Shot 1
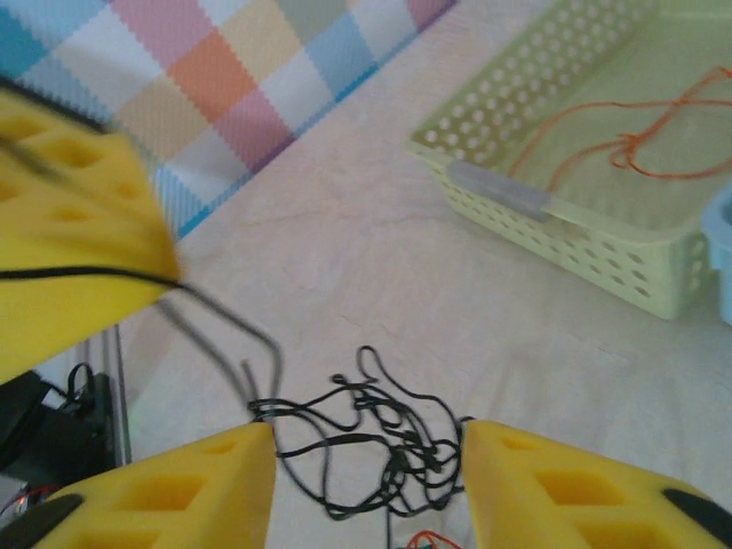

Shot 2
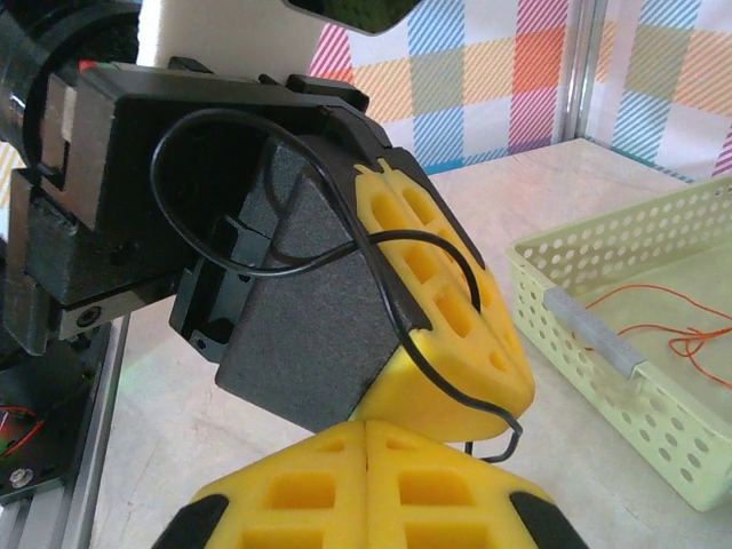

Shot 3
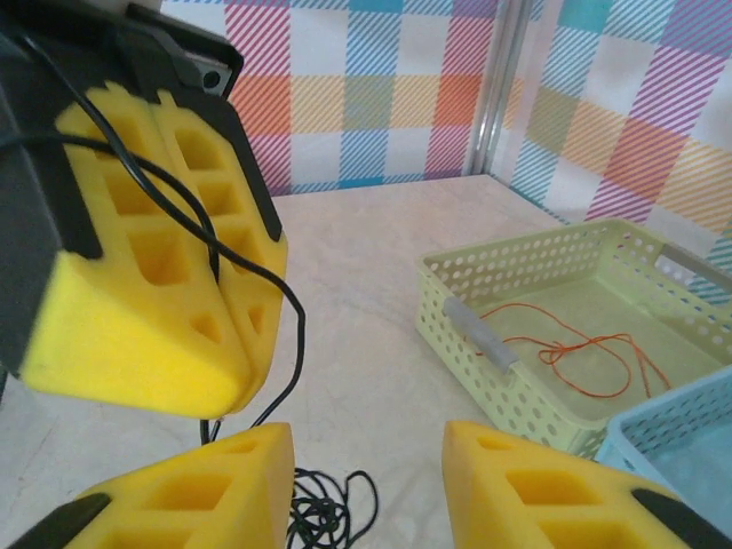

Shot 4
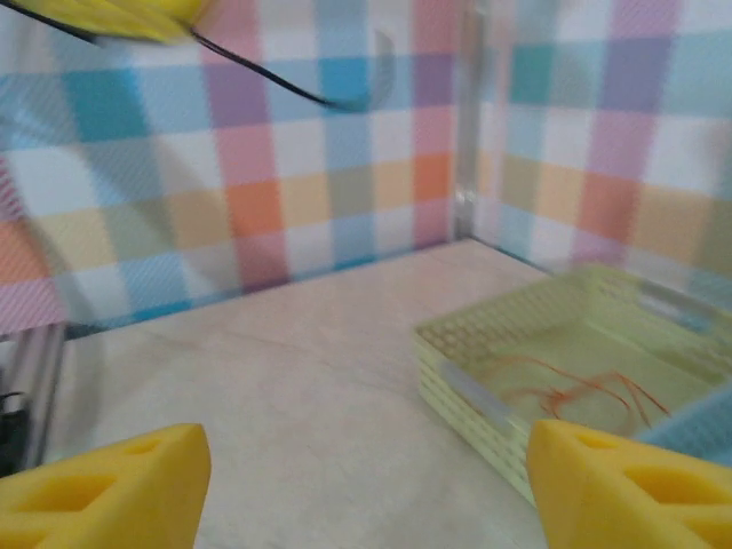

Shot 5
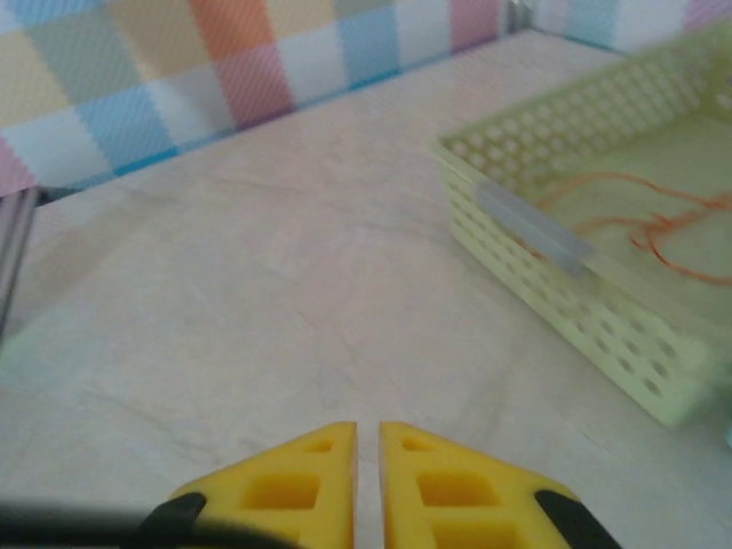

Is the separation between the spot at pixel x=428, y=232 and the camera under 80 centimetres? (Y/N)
Y
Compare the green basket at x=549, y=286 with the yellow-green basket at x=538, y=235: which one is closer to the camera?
the yellow-green basket
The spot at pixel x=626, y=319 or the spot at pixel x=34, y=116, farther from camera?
the spot at pixel x=34, y=116
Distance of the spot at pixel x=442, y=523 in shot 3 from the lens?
30.0 centimetres
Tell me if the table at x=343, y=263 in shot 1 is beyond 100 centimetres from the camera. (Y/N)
N
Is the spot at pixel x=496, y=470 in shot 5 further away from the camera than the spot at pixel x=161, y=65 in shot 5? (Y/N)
N
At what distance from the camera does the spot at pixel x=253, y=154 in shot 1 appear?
68.4 centimetres
